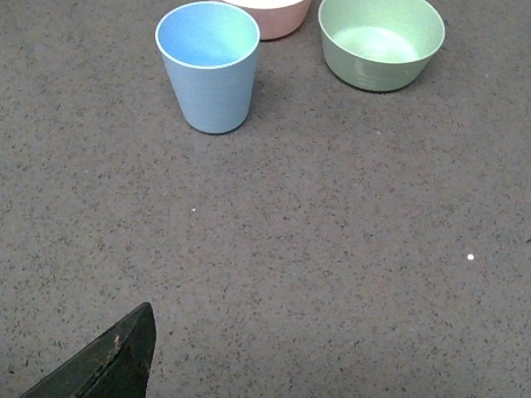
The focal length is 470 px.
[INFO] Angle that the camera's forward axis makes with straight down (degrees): 35°
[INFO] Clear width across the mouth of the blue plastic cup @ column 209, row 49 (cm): 7.2 centimetres
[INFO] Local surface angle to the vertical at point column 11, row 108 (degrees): 90°
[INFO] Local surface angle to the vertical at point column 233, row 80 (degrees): 8°
